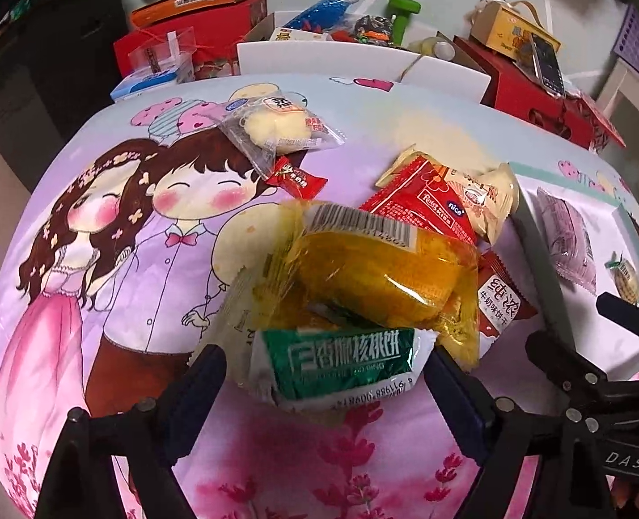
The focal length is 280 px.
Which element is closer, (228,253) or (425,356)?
(425,356)

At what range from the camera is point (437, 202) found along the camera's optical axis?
6.20 inches

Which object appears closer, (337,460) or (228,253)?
(337,460)

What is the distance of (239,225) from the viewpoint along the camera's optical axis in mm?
189

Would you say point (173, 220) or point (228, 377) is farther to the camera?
point (173, 220)

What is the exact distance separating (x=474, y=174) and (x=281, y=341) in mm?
252

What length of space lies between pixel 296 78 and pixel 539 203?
0.33 m

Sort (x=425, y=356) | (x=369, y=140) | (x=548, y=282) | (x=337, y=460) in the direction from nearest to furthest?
1. (x=425, y=356)
2. (x=337, y=460)
3. (x=548, y=282)
4. (x=369, y=140)

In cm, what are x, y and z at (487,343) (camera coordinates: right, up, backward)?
(10.0, -4.8, -13.6)

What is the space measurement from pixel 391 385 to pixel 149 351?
0.489 feet

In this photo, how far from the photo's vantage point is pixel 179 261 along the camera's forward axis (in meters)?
0.17

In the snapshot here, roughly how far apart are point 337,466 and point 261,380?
81 millimetres

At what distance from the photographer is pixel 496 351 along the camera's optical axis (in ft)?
0.51

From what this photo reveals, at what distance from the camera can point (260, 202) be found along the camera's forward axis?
20.2 centimetres

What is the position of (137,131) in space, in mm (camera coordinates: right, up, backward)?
(-214, 155, -248)

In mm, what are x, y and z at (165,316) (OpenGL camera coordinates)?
(-102, -36, -159)

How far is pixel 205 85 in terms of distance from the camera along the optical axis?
0.30 m

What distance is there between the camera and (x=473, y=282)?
0.368ft

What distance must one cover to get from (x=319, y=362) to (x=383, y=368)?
0.02m

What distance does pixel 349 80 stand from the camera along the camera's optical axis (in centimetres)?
31.3

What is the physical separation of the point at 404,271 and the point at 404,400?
8.9 centimetres

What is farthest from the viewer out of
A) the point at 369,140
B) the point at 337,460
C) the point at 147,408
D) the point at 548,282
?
the point at 369,140

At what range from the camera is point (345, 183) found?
8.54 inches
